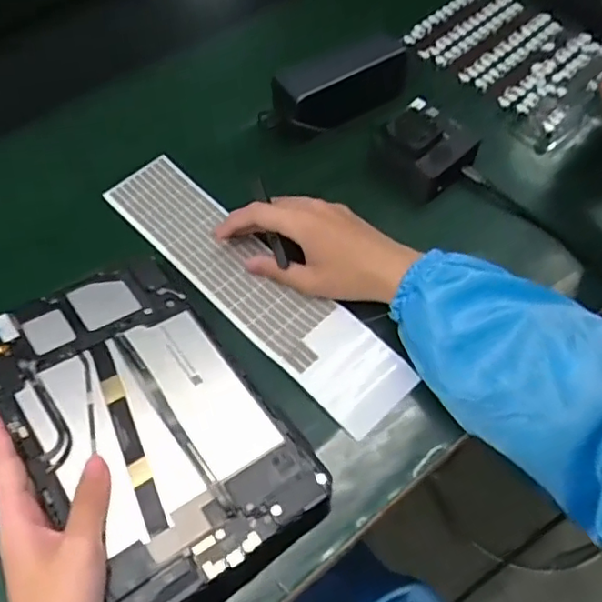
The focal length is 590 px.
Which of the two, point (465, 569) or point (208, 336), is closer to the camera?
point (208, 336)

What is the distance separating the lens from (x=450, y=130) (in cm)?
54.0

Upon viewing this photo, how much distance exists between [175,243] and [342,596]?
380 millimetres

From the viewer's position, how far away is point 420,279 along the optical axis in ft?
1.399

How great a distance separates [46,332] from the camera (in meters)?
0.427

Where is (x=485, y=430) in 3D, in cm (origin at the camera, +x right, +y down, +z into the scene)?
(12.6, 8.9, 40.7)

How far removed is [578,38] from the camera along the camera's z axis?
630 mm

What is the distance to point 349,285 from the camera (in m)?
0.459

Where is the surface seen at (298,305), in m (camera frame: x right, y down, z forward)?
(-0.002, 0.003, 0.483)

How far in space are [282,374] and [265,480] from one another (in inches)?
3.58

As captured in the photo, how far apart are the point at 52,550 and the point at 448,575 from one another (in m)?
1.001

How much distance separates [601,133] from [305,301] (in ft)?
1.129

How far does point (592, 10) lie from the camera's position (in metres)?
0.651

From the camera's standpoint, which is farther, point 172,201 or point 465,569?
point 465,569

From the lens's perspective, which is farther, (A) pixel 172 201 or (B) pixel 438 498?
(B) pixel 438 498

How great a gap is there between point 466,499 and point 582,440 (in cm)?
80.0

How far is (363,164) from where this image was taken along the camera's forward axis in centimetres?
57.2

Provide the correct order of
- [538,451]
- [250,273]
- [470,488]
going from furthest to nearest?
[470,488], [250,273], [538,451]

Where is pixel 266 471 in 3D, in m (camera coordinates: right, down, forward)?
(-0.022, 0.109, 0.381)

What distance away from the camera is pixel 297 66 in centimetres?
59.0

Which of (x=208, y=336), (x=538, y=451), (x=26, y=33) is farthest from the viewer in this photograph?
(x=26, y=33)

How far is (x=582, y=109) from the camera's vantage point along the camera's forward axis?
597 millimetres

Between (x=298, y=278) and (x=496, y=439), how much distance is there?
0.620ft
